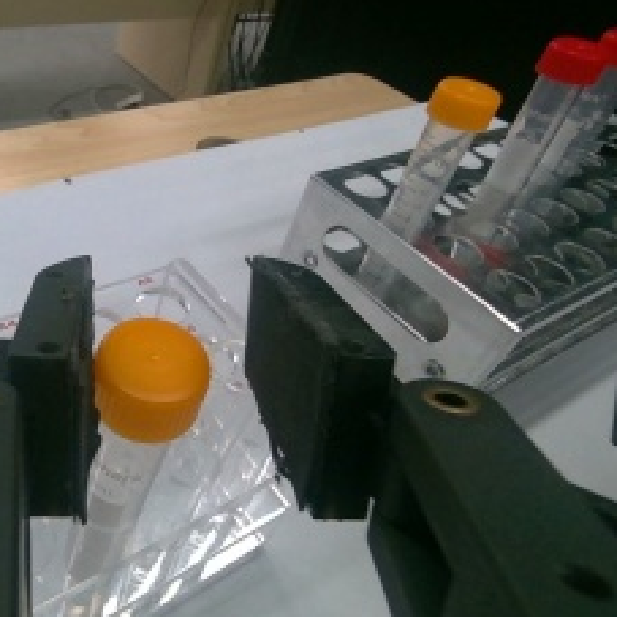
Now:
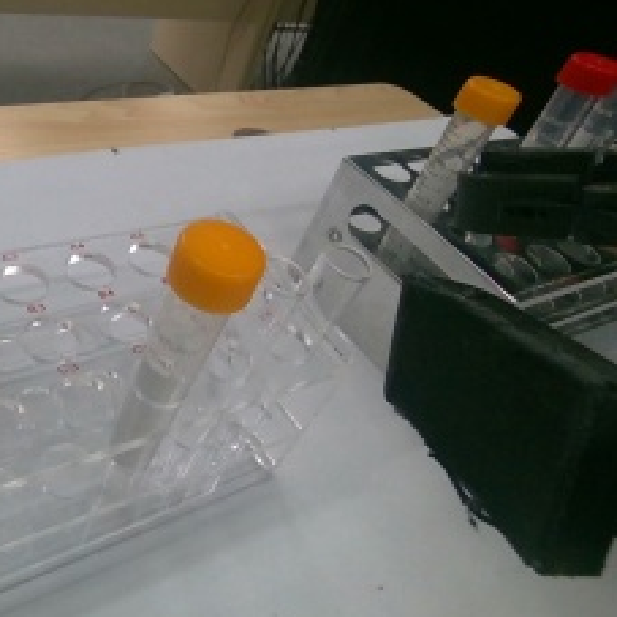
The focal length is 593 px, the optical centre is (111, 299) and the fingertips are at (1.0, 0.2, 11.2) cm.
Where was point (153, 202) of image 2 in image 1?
[112, 237]
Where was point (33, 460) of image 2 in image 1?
out of view
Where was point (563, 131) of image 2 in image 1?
[549, 125]
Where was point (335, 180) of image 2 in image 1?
[305, 200]
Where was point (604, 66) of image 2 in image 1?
[586, 51]
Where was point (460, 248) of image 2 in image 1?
[447, 269]
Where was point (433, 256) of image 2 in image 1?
[416, 279]
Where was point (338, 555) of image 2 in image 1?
out of view
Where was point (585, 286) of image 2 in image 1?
[593, 298]
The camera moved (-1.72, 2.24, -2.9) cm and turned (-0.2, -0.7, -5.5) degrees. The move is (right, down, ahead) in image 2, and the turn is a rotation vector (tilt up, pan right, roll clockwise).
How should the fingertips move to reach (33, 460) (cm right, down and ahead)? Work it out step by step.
Same point in image 1: out of view, so can't triangulate
Depth by eye ≈ 14.6 cm
Right of the camera = (x - centre x) · depth / focal length = (33 - 111) · 14.6 / 593 = -1.9 cm
Down from the camera = (y - centre y) · depth / focal length = (460 - 299) · 14.6 / 593 = 4.0 cm
From the fingertips = (right, down, depth) - fingertips = (-1.9, 4.0, 14.6) - (1.0, 0.2, 11.2) = (-2.9, 3.8, 3.4) cm
If I closed now, would that point be between the fingertips? no
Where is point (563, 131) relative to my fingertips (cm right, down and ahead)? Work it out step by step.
Same point in image 1: (549, 125)
Lens distortion: small
Corrected for the turn = (549, 125) rotated by (0.2, 0.7, 5.5) degrees = (576, 165)
Shift in y = 165 - 131 = 34 px
Pixels from centre = 165 - 299 = -134 px
Depth = (focal length · move down - pixels from centre · move ahead) / shift = (593 · 2.24 - (-134) · (-2.9)) / 34 = (1328.32 - 388.6) / 34 = 939.72 / 34 = 27.6 cm
Right of the camera ≈ 21.3 cm
Down from the camera ≈ -7.9 cm
From the fingertips = (right, down, depth) - fingertips = (21.3, -7.9, 27.6) - (1.0, 0.2, 11.2) = (20.3, -8.1, 16.4) cm
If I closed now, would that point be between the fingertips? no
